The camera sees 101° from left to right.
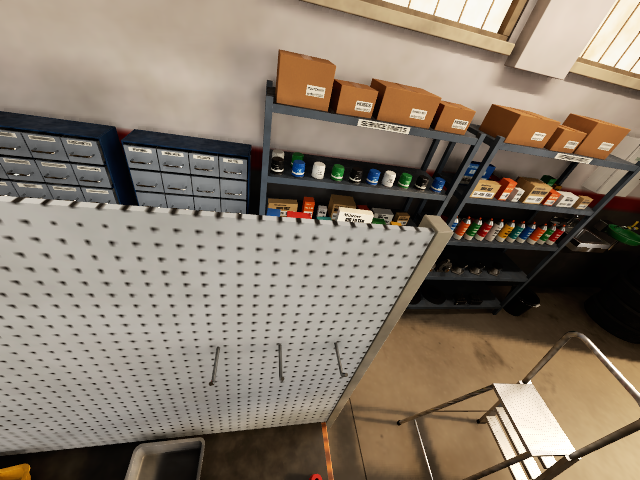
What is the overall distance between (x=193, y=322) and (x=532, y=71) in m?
2.296

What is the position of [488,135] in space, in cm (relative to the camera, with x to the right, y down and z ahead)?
(106.8, -66.3, 167.7)

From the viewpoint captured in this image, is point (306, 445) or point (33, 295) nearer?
point (33, 295)

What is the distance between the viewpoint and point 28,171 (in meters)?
1.497

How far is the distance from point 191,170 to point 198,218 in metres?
1.442

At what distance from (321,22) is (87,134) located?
1.420 meters

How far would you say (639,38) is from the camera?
178.7 cm

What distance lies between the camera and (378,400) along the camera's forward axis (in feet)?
6.503

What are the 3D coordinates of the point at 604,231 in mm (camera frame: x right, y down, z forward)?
(2996, -90, 2785)

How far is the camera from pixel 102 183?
1.599 metres

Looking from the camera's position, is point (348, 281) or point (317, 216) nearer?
point (348, 281)

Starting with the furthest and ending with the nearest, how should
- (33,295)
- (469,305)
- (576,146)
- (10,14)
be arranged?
1. (469,305)
2. (576,146)
3. (10,14)
4. (33,295)

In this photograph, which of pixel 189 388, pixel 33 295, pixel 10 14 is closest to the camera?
pixel 33 295

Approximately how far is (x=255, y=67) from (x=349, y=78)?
0.562 metres

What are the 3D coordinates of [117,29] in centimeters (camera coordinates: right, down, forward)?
(-102.3, -106.3, 133.6)

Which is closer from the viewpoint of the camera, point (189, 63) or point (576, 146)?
point (189, 63)

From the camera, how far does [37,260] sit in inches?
15.35

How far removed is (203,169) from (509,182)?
2.004 m

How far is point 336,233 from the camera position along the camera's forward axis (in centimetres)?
43.9

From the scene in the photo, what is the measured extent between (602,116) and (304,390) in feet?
9.523

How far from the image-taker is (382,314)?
61.7 centimetres

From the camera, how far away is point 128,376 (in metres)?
0.630

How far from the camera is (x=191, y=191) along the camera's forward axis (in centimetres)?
171.3
